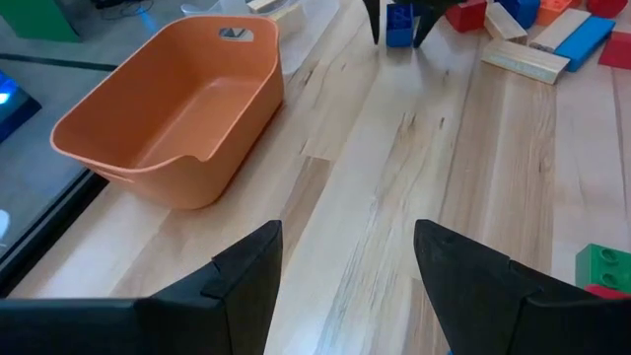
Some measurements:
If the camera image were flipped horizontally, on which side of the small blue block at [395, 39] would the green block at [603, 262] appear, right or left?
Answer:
Left
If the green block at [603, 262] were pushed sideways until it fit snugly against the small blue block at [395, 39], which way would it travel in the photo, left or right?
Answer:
Left
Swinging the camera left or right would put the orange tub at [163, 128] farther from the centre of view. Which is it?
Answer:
Right
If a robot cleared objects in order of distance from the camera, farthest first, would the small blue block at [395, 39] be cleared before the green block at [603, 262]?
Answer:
Yes
